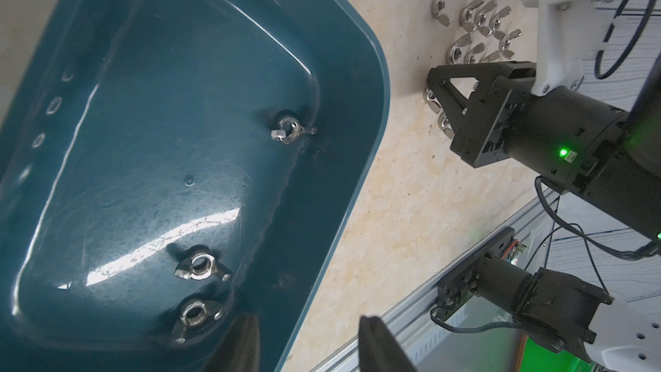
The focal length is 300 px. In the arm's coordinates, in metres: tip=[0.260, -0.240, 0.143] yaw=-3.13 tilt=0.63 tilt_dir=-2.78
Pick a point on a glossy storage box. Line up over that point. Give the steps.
Glossy storage box: pixel (188, 81)
Where the gripper would land: (191, 191)
Gap right in the picture ≈ 0.004 m
Gap up in the picture ≈ 0.066 m
Picture right, in the arm's axes = (cos(yaw), sin(yaw)) = (cos(-3.13), sin(-3.13)) = (-1.000, -0.012)
Picture up, in the arm's axes = (-sin(yaw), cos(yaw)) = (0.012, -1.000)
Move = gap right · picture right + gap up · picture up = 0.004 · (-1.000, -0.012) + 0.066 · (0.012, -1.000) = (-0.003, -0.066) m
Goal = tip + move = (0.260, -0.240) + (-0.003, -0.066) = (0.257, -0.306) m
Distance to move = √((-0.003)² + (-0.066)²) = 0.066 m
Lined up before moving (within 0.02 m)? 0.066 ≥ 0.02, so no
